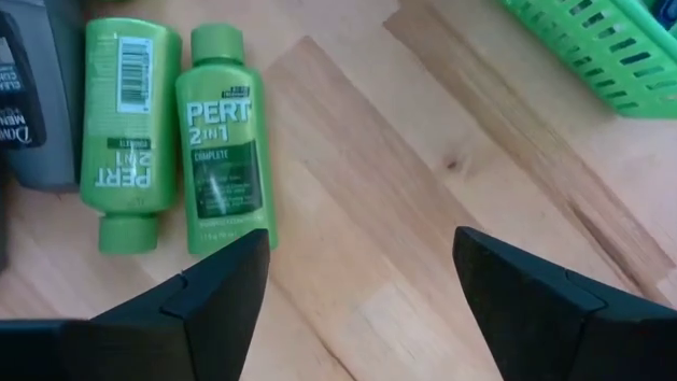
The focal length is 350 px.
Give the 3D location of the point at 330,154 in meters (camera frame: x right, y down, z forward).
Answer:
(-0.004, -0.017, 0.168)

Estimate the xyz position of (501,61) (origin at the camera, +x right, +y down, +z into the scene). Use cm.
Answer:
(7.9, -6.3, 16.9)

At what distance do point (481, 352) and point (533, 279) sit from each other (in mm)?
112

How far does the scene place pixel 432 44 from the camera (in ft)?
0.554

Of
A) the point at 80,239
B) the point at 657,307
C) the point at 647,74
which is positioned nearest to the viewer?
the point at 657,307

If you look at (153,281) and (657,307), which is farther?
(153,281)

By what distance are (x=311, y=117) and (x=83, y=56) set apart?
0.100 metres

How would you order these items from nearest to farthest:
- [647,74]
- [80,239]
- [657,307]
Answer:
[657,307], [647,74], [80,239]

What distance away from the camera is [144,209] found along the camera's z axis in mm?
145

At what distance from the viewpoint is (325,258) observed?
0.548ft

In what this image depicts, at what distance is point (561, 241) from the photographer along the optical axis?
0.554 ft

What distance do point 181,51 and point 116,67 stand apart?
3.0cm

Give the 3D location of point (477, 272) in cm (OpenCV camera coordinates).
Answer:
(4.1, 2.4, 10.2)

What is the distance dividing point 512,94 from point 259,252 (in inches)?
5.70

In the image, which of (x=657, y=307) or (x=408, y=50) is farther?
(x=408, y=50)

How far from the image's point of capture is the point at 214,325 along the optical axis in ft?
0.224

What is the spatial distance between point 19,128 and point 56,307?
8.5 centimetres

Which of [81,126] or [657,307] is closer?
[657,307]

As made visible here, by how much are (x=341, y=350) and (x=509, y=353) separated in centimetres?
9.7

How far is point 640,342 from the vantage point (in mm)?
53

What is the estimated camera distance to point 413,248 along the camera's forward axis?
168 mm

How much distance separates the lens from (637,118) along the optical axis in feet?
0.557

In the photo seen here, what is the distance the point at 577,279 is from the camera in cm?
7.5
